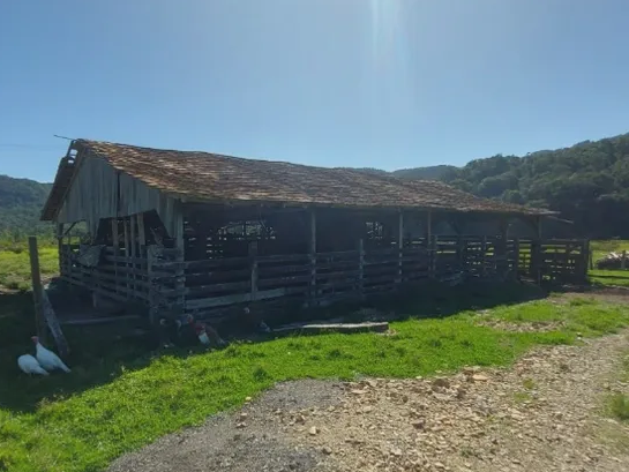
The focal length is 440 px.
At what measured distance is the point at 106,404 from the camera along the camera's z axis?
603cm

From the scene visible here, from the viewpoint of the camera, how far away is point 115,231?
13.2 metres

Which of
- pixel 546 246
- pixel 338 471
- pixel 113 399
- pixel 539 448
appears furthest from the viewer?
pixel 546 246

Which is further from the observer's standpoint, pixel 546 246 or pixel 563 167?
pixel 563 167

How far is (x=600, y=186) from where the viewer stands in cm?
6115

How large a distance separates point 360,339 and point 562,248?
1581cm

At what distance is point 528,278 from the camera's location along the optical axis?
22337mm

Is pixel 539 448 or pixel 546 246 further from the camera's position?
pixel 546 246

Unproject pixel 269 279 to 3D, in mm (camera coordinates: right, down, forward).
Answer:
(-1352, 1279, 12612)

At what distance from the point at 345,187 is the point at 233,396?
10.9m

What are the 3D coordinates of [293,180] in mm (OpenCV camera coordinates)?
(-796, -1832, 15119)

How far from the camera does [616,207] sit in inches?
2277

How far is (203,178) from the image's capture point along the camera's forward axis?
39.9 feet

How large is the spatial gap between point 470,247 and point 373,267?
6.33 m

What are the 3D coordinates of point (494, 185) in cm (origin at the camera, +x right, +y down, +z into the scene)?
(2604, -729, 7166)

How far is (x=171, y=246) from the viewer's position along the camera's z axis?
13135mm

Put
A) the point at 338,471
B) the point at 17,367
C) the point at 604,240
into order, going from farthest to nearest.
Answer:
the point at 604,240 → the point at 17,367 → the point at 338,471

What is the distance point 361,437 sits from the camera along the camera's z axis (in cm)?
518

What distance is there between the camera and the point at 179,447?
16.1 ft

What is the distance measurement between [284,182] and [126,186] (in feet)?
16.1

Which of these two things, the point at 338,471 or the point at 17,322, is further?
the point at 17,322

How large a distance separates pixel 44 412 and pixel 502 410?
21.1ft

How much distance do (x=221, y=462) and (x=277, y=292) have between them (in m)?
8.28
